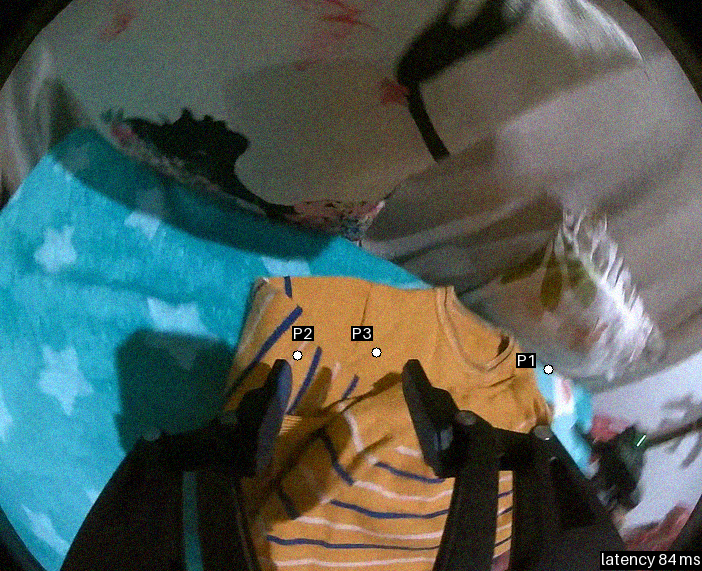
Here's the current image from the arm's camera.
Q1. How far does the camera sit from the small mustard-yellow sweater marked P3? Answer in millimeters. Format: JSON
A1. {"value_mm": 222}

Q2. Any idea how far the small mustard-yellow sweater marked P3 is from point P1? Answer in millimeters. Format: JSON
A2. {"value_mm": 349}

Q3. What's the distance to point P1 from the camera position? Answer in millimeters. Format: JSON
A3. {"value_mm": 350}

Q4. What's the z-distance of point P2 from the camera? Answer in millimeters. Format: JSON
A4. {"value_mm": 179}

